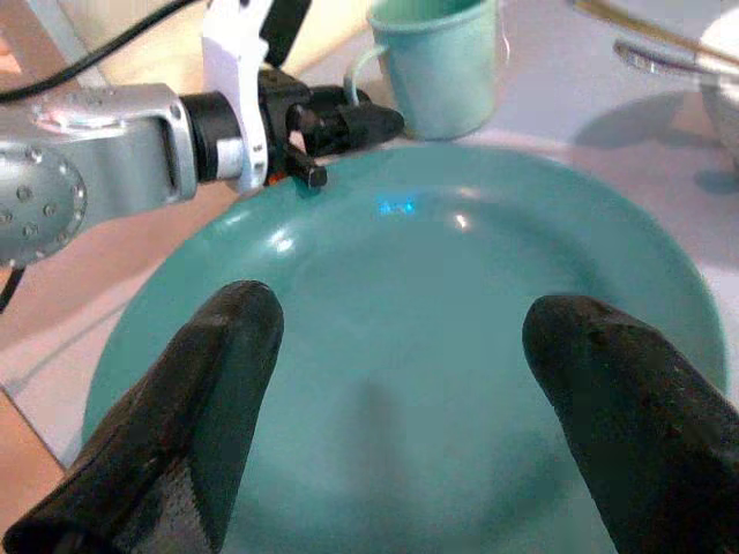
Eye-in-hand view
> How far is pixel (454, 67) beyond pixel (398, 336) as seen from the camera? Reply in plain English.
Around 8.1 centimetres, I think.
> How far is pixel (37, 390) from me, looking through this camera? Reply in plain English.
Roughly 23.2 centimetres from the viewpoint.
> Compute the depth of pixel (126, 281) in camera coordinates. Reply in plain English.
Around 27.7 centimetres.
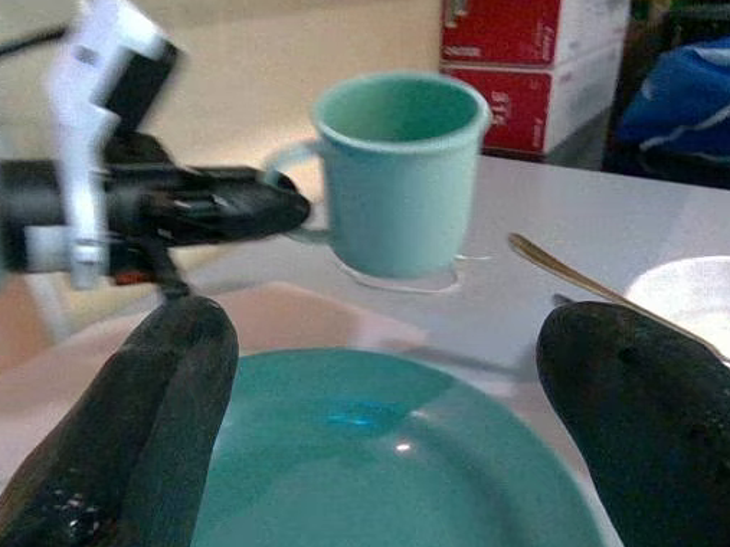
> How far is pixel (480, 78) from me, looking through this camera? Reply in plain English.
Roughly 73.0 centimetres from the viewpoint.
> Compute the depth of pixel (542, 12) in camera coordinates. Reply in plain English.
Around 66.8 centimetres.
